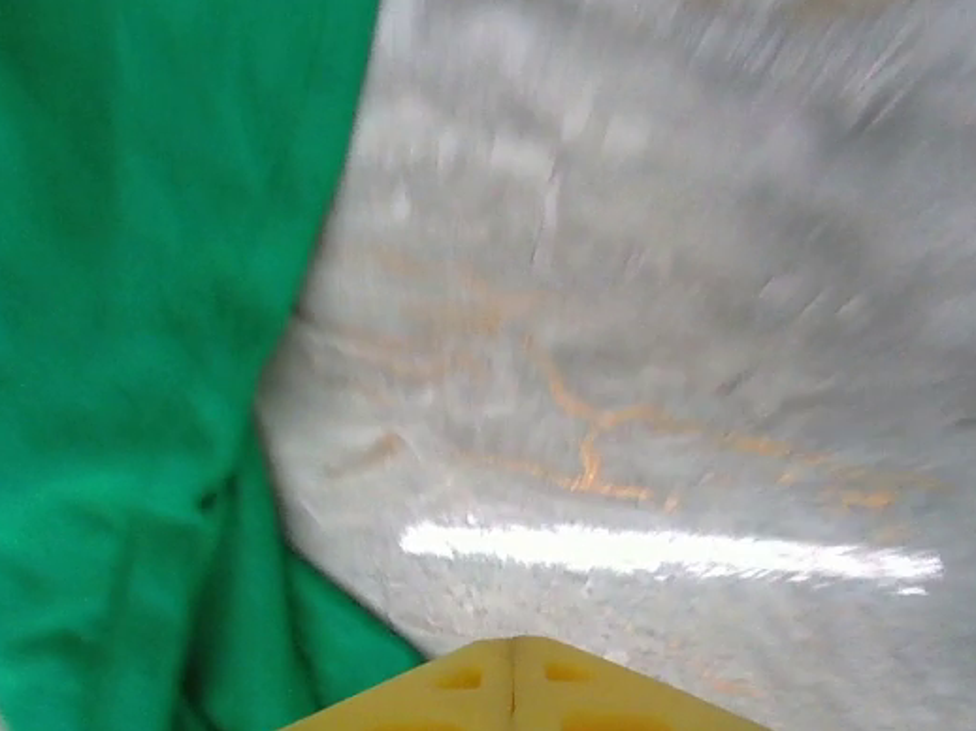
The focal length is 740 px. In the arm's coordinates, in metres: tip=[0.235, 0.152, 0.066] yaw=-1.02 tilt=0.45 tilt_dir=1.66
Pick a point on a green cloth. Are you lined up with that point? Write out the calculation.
Green cloth: at (108, 321)
Spot straight below the gripper: (628, 509)
Gap right in the picture ≈ -0.123 m
Gap up in the picture ≈ 0.035 m
Picture right, in the arm's axes = (cos(yaw), sin(yaw)) = (cos(-1.02), sin(-1.02)) = (0.523, -0.852)
Picture up, in the arm's axes = (-sin(yaw), cos(yaw)) = (0.852, 0.523)
Move = gap right × picture right + gap up × picture up = -0.123 × (0.523, -0.852) + 0.035 × (0.852, 0.523) = (-0.035, 0.123) m
Goal = tip + move = (0.235, 0.152) + (-0.035, 0.123) = (0.200, 0.275) m
Distance to move = √((-0.035)² + 0.123²) = 0.128 m
Lined up (within 0.02 m)? 0.128 ≥ 0.02, so no
